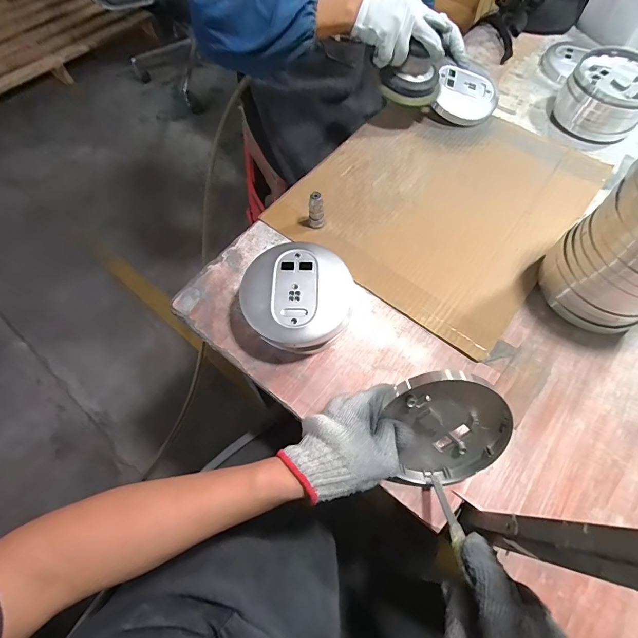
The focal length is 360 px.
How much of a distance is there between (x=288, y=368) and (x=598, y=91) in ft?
2.173

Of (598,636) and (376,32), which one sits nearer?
(598,636)

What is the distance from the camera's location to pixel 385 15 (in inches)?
19.31

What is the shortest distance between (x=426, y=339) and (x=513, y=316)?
12.3 cm

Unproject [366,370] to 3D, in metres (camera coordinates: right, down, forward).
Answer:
(0.059, 0.064, 0.451)

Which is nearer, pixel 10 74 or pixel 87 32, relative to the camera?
pixel 10 74

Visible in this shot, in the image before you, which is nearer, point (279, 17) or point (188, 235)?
point (279, 17)

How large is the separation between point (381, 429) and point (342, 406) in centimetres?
4.4

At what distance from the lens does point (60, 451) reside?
1052mm

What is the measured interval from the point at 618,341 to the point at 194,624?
606 millimetres

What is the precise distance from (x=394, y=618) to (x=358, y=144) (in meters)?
0.742

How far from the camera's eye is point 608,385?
0.440m

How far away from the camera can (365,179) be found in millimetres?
582

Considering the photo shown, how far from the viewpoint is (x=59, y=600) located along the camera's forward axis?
27.3 cm

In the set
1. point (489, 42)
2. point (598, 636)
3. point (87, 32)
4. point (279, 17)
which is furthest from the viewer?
point (87, 32)

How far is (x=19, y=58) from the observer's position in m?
1.397

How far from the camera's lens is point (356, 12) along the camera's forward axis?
50.2 cm

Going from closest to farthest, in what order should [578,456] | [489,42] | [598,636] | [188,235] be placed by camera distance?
[598,636], [578,456], [489,42], [188,235]

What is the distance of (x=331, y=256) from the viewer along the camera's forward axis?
0.454 m

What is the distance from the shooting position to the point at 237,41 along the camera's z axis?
1.671 feet

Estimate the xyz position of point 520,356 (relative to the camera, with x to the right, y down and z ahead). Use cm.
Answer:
(25.5, 4.7, 45.6)

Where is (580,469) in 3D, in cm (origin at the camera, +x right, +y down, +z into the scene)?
(28.9, 16.7, 40.0)

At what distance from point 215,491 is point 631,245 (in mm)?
485
